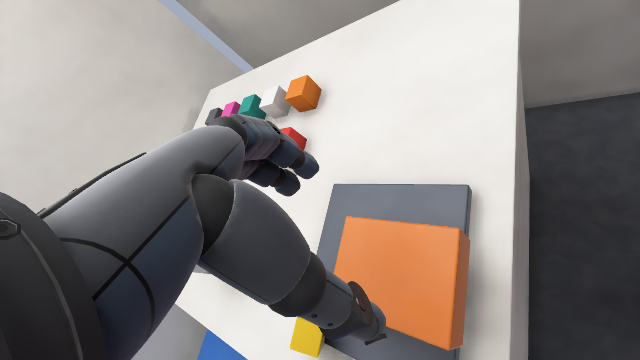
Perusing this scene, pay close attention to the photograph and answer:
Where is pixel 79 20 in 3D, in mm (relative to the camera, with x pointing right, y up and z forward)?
(-648, 430, 697)

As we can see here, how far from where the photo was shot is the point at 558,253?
79.7 centimetres

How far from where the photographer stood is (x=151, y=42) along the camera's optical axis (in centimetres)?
82.6

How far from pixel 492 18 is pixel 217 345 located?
101.9 centimetres

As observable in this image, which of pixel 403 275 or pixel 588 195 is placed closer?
pixel 403 275

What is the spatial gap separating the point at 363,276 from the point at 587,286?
918 mm

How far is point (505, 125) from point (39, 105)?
97.2cm

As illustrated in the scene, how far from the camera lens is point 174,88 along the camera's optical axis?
2.878 feet

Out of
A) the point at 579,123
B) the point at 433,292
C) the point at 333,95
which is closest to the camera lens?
the point at 433,292

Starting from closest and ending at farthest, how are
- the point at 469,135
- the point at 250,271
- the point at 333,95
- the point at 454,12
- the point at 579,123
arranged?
the point at 250,271 → the point at 469,135 → the point at 454,12 → the point at 333,95 → the point at 579,123

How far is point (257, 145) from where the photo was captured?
12.5cm

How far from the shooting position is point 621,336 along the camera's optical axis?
2.186 feet

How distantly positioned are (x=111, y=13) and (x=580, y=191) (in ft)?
5.00

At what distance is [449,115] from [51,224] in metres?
0.35

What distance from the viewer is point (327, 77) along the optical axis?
0.51 meters

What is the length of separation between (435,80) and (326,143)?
0.18 meters

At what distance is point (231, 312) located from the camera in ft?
1.37

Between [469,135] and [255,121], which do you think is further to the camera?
[469,135]

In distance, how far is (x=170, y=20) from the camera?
34.19 inches

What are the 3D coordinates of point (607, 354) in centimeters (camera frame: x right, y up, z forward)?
(74.4, -45.2, 66.9)

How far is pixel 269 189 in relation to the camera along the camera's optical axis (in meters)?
0.48

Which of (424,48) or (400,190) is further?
(424,48)

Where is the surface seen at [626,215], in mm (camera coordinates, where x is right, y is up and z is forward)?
(879, -102, 742)
